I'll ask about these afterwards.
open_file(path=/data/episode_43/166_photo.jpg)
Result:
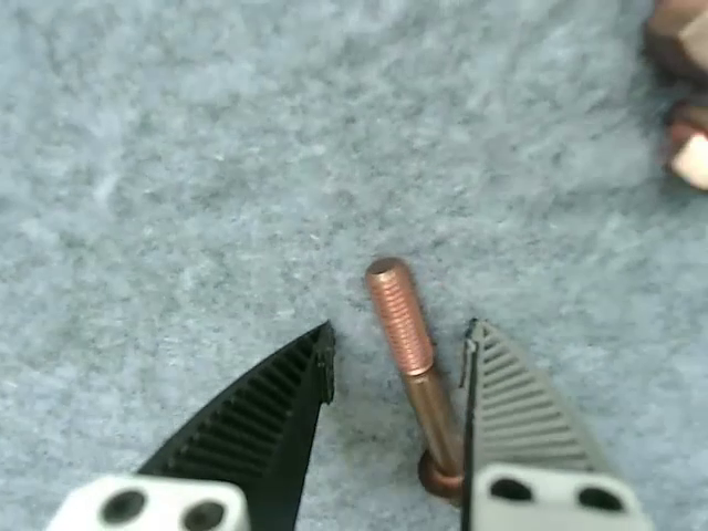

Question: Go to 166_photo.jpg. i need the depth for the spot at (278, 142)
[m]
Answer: ~0.091 meters

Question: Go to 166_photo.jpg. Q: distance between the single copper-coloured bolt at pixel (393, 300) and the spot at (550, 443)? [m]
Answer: ~0.039 meters

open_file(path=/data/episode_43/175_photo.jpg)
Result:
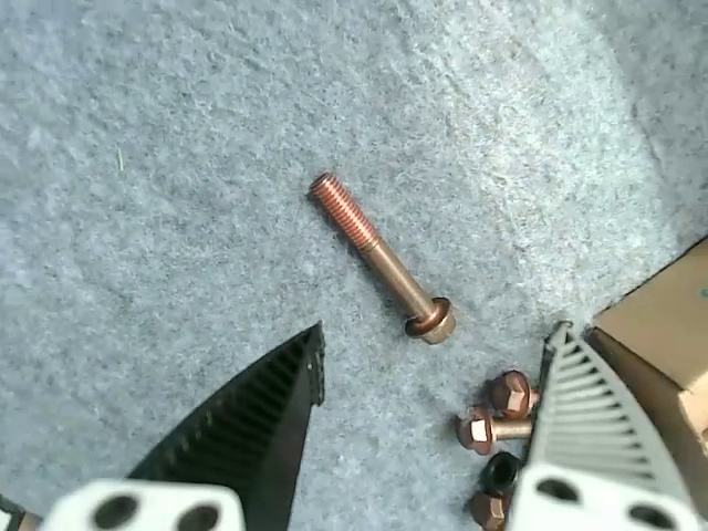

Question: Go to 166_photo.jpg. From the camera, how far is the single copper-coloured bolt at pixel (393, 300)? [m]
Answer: ~0.105 meters

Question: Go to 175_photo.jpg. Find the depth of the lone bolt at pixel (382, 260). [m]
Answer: ~0.178 meters

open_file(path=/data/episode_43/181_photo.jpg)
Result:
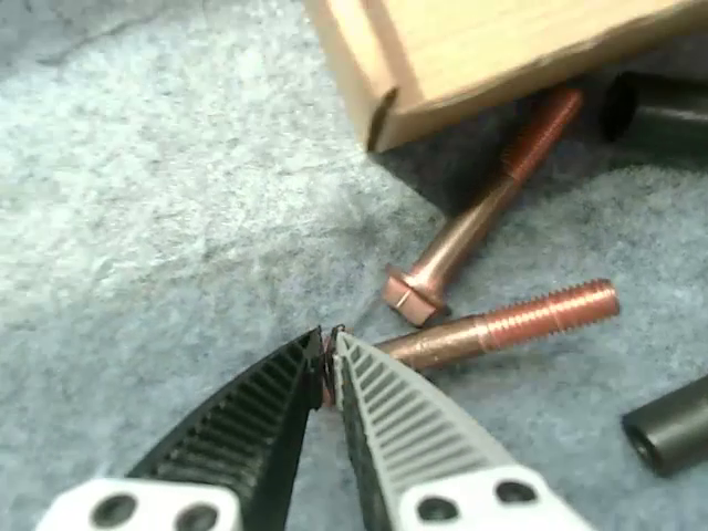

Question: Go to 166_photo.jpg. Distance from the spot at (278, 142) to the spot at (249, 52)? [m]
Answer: ~0.016 meters

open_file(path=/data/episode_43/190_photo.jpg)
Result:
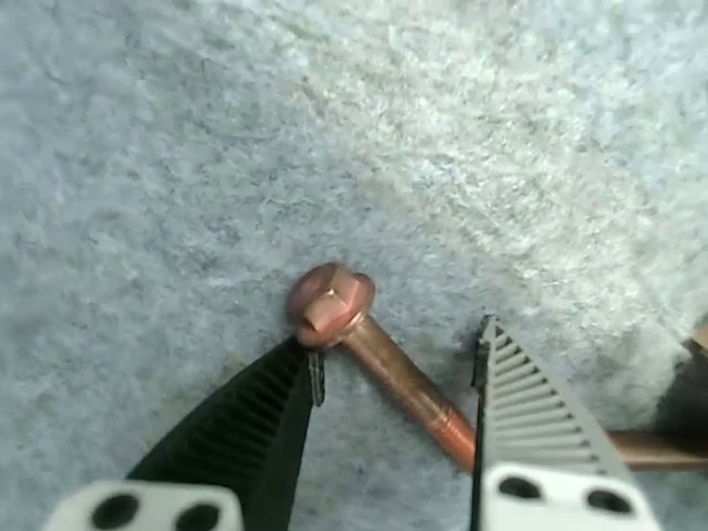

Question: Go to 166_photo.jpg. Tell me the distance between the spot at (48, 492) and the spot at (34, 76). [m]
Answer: ~0.142 meters

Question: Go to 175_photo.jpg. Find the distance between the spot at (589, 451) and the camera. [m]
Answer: ~0.081 meters

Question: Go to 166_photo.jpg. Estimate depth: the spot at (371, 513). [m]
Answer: ~0.159 meters

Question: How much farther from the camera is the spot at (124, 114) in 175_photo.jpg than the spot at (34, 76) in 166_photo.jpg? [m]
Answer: 0.066 meters

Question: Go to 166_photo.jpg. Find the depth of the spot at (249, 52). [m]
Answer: ~0.083 meters

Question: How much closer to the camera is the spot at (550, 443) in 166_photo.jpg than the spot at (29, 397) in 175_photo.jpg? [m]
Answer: 0.095 meters

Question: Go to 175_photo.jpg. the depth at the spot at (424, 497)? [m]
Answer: ~0.229 meters

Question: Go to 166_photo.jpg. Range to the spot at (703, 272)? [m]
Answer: ~0.102 meters

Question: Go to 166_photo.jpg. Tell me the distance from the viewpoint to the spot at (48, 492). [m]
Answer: ~0.166 meters

